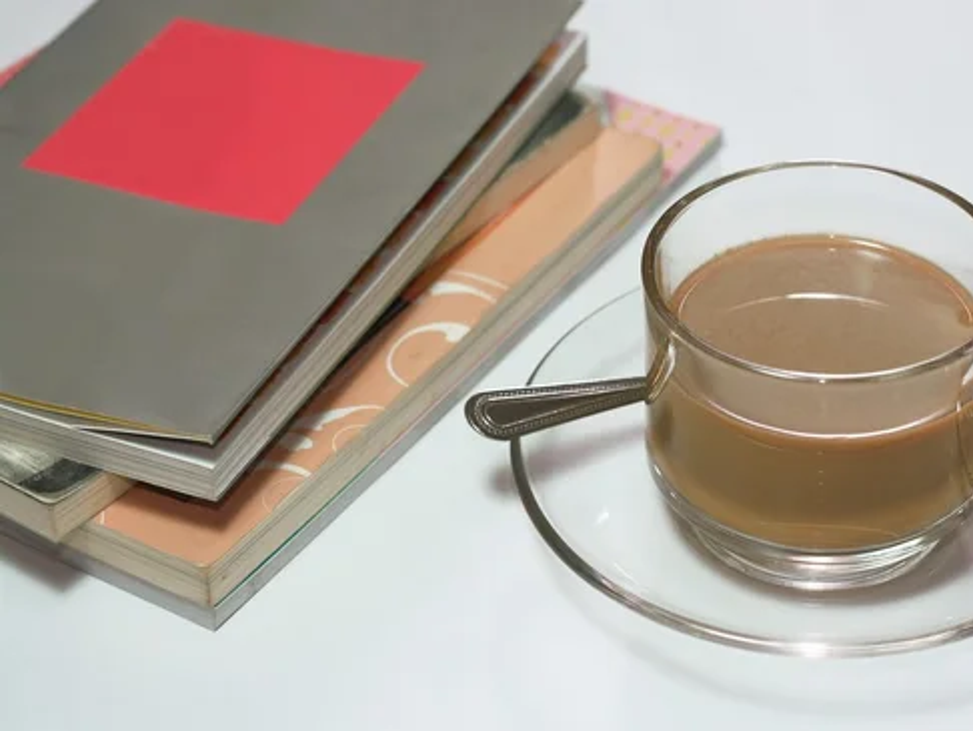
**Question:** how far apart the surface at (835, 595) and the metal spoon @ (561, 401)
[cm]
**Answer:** 7.7

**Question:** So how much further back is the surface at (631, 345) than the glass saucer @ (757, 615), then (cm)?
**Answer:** 7.2

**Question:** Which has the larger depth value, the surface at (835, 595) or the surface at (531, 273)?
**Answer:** surface at (531, 273)

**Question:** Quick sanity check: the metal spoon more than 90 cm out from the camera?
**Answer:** No

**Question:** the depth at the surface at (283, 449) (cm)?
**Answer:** 49.8

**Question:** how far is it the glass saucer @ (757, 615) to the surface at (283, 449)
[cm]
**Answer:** 11.8

